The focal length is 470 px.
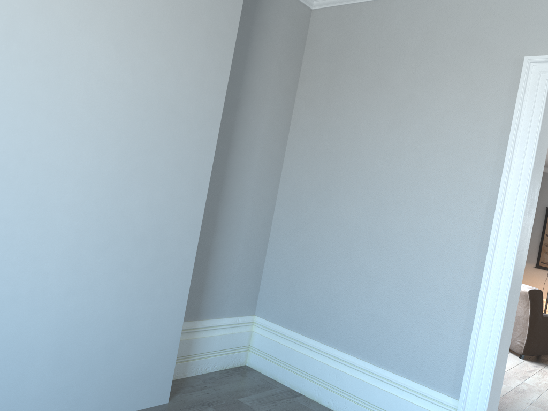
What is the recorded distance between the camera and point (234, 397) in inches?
113

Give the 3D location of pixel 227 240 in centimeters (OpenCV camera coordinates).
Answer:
(-31, 25, 320)

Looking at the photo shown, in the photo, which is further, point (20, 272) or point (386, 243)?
point (386, 243)

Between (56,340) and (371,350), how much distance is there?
1.76m

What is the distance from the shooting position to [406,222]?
283 centimetres

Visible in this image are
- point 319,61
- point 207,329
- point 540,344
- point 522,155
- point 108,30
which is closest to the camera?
point 108,30

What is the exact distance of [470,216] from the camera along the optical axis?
260 cm

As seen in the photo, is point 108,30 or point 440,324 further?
point 440,324

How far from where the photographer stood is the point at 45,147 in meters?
1.95

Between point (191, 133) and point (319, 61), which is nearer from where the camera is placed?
point (191, 133)

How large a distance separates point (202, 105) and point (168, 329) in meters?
1.23

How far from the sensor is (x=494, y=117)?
2.58 m

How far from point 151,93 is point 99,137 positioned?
1.13 feet

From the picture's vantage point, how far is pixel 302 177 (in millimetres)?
3380

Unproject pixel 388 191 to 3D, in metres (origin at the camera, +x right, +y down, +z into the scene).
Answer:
(0.71, -0.07, 2.93)

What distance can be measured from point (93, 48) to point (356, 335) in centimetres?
217

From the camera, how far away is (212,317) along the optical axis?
3193mm

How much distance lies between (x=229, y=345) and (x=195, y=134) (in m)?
1.57

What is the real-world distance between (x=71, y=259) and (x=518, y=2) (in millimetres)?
2631

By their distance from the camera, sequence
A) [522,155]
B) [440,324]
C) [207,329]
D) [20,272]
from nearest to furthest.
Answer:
[20,272] → [522,155] → [440,324] → [207,329]

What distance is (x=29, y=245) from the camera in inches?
77.2

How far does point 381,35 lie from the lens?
3.10m

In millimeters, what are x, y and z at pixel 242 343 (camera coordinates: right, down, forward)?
(-228, 1007, 3393)
